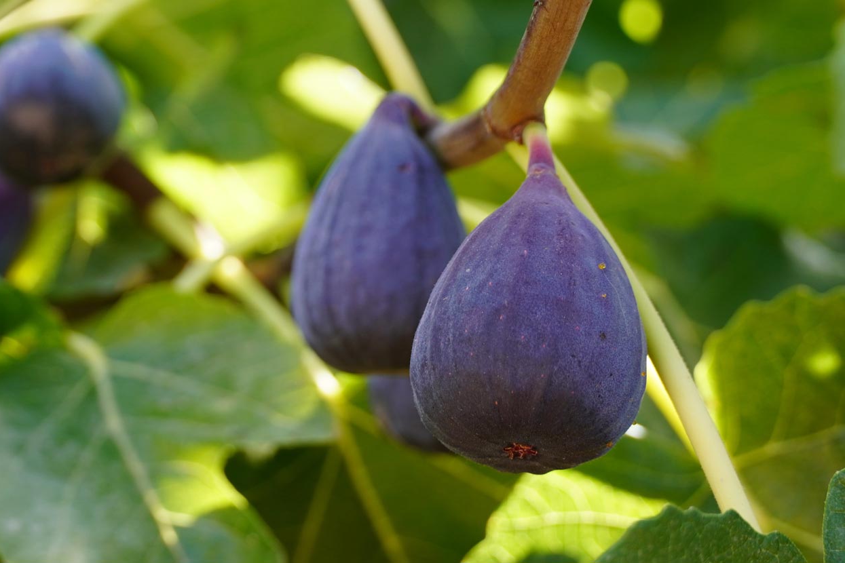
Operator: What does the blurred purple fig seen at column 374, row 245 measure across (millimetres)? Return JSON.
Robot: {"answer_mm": 31}
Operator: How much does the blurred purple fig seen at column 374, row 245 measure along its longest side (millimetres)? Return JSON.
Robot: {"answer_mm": 58}
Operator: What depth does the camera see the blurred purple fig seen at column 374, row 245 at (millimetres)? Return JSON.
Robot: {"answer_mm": 335}
